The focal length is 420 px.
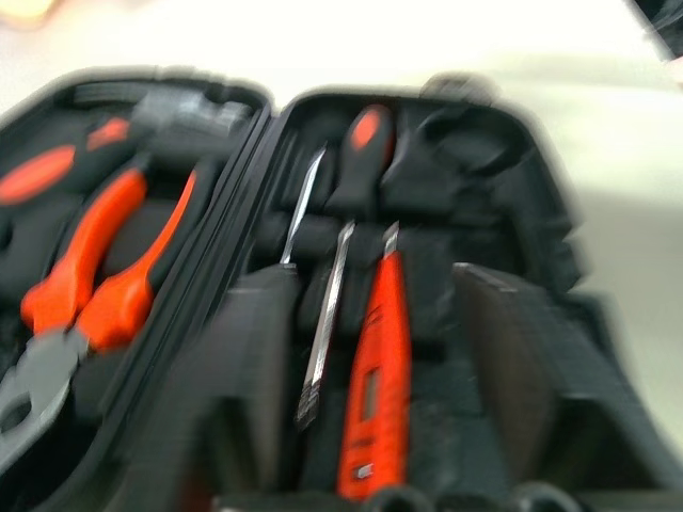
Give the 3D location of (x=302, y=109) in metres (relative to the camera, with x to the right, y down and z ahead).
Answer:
(-0.021, -0.084, 0.239)

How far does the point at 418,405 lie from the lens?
13.1 centimetres

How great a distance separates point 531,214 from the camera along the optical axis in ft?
0.615

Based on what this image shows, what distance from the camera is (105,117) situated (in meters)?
0.232

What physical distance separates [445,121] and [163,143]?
0.499 feet

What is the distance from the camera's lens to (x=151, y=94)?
246 millimetres

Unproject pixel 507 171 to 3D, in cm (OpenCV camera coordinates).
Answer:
(8.4, -4.4, 21.2)

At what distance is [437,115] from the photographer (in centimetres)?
23.8

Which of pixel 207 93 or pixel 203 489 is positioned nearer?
pixel 203 489

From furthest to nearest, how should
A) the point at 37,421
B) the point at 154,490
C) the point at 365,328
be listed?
the point at 365,328
the point at 37,421
the point at 154,490

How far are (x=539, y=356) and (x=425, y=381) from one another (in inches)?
3.16

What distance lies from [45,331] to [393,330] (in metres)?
0.116

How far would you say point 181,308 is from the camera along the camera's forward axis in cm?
14.4

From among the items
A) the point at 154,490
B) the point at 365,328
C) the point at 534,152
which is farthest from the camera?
the point at 534,152

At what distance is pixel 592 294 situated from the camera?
154mm

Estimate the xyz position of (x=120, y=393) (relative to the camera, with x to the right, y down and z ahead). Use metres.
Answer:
(-0.064, 0.040, 0.123)

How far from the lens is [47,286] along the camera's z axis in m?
0.149

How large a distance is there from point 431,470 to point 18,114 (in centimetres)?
25.9

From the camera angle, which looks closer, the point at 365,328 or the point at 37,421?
the point at 37,421

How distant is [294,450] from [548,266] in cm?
11.7

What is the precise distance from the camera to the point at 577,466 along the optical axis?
0.238 feet

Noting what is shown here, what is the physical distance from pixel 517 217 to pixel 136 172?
0.588 ft

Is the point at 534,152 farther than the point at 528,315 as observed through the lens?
Yes
